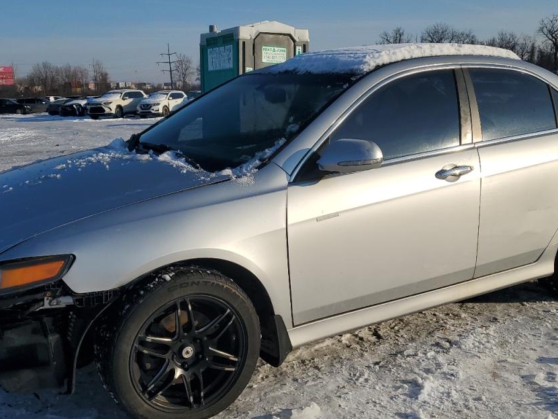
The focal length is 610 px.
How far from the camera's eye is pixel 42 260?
8.27ft

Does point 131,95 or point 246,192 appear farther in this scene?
point 131,95

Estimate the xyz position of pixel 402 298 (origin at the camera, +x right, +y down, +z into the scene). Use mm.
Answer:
(691, 495, 3401)

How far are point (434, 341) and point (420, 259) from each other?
2.07 feet

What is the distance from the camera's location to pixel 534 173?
380 cm

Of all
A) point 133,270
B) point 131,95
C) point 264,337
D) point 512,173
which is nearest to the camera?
point 133,270

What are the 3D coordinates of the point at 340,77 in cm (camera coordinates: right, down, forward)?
(35, -74, 353)

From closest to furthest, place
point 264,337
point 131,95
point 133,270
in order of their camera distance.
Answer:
point 133,270 < point 264,337 < point 131,95

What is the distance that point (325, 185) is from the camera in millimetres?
3063

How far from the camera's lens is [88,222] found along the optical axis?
8.72 ft

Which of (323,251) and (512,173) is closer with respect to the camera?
(323,251)

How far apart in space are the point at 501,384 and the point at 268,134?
1800 millimetres

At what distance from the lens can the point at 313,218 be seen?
300 centimetres

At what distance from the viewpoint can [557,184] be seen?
3909 mm

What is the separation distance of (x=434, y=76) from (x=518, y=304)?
1.75 meters

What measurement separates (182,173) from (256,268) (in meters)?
0.64

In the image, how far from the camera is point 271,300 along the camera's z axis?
295cm

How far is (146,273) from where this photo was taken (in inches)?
105

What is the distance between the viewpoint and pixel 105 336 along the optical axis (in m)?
2.62

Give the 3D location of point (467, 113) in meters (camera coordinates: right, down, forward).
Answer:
(1.13, -0.57, 3.70)

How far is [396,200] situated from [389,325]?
3.52ft

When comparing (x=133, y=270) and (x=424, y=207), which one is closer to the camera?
(x=133, y=270)

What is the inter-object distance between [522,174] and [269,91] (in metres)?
1.62
